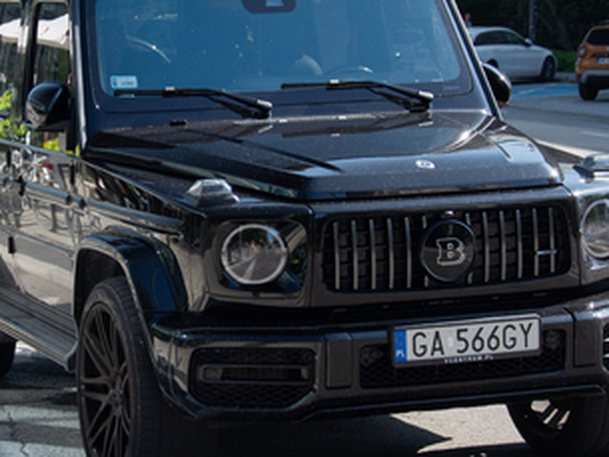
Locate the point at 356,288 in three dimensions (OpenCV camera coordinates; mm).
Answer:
(165, 191, 5047)

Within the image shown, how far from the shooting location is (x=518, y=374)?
519 centimetres

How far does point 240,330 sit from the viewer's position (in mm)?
5022

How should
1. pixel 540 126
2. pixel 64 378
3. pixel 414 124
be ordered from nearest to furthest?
pixel 414 124
pixel 64 378
pixel 540 126

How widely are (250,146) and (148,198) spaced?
42 centimetres

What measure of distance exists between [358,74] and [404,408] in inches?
65.7

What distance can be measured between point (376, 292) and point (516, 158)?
722 millimetres

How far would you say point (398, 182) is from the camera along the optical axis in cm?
509

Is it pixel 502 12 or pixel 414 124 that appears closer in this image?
pixel 414 124

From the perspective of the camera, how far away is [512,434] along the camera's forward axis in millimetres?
6570

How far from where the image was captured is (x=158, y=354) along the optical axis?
5096mm

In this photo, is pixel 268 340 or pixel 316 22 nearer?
pixel 268 340

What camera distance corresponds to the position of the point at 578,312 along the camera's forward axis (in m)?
5.24

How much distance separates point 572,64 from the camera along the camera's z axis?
48.3 metres

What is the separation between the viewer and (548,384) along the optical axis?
5226 millimetres

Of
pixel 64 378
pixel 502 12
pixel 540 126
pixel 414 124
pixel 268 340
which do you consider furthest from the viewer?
pixel 502 12

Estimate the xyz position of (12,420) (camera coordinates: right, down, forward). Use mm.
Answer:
(-1298, 854, 7084)

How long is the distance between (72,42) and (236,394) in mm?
1800

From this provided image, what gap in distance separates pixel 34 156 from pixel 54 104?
602 mm

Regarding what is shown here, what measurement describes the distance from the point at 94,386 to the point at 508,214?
1.63 meters

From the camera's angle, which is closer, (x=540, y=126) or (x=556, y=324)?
(x=556, y=324)

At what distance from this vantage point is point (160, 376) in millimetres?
5087

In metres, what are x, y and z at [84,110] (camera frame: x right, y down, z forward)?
(-0.83, -0.44, 5.99)
